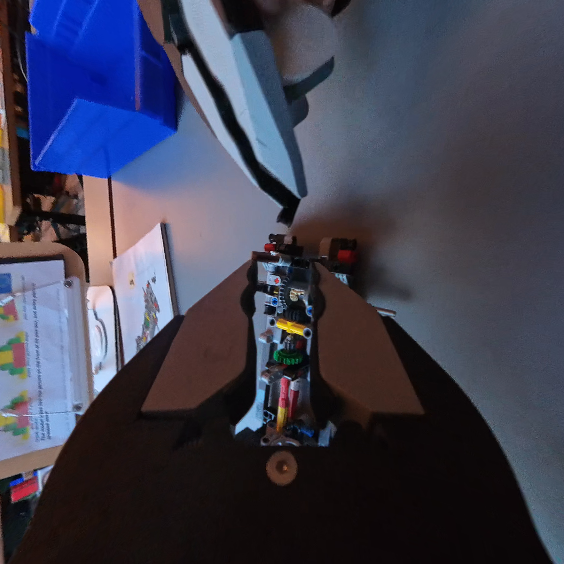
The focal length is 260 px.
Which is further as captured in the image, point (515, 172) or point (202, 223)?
point (202, 223)

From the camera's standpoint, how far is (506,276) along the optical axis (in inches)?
5.15

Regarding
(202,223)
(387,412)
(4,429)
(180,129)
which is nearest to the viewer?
(387,412)

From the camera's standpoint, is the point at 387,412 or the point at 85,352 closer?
the point at 387,412

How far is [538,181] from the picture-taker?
0.404 ft

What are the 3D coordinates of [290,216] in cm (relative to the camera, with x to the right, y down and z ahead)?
(0.5, -3.6, 14.6)

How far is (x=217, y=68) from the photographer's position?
11.7cm

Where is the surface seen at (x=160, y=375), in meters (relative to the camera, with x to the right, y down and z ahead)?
(-0.034, 0.026, 0.072)

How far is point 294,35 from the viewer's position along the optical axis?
119mm

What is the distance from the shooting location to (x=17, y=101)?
1.41 meters

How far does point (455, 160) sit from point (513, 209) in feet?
0.13

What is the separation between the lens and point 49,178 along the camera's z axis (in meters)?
1.52

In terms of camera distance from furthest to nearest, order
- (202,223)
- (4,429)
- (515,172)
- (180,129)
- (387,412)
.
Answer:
(4,429)
(180,129)
(202,223)
(515,172)
(387,412)

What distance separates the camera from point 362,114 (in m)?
0.18

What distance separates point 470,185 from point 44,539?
19.8cm

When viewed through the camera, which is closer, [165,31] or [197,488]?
[197,488]

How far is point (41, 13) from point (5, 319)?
0.45 metres

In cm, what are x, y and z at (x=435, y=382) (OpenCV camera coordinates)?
(4.2, 2.8, 6.9)

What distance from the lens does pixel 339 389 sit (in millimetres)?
68

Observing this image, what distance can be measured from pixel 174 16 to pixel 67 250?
434 mm

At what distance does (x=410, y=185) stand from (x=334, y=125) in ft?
0.25

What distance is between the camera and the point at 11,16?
1466mm

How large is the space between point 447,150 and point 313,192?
0.09m
